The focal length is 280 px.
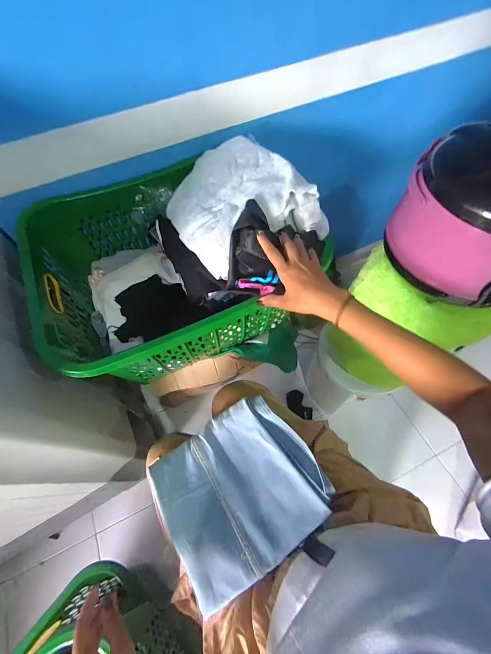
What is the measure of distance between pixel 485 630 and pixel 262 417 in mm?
345

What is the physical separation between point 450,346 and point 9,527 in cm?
163.3

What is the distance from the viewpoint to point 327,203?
1.13 metres

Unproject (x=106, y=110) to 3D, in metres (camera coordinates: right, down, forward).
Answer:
(-0.477, -0.741, 0.973)

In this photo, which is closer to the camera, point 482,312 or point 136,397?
point 482,312

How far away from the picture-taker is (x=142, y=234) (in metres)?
0.78

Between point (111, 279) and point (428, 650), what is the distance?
81.6cm

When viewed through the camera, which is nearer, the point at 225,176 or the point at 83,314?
the point at 225,176

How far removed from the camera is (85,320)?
65.8 centimetres

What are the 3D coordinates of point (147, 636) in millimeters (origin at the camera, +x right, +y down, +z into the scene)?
(-180, 571, 522)

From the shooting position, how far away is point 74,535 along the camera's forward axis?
975mm

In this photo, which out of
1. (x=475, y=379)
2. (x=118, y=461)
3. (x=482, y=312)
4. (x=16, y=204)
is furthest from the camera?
(x=118, y=461)

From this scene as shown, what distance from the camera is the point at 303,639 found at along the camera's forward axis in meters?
0.23

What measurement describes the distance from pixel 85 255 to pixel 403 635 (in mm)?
847

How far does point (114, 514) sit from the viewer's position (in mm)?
1024

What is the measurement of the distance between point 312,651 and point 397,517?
0.29m

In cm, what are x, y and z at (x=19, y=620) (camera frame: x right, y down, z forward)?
(-72.2, 94.0, 90.7)

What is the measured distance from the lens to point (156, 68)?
0.96m

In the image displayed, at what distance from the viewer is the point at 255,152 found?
0.58m

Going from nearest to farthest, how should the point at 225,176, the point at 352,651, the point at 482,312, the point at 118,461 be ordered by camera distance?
the point at 352,651
the point at 482,312
the point at 225,176
the point at 118,461

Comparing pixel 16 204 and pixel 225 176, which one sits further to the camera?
pixel 16 204

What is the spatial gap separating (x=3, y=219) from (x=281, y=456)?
29.99 inches

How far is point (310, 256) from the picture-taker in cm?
45.5
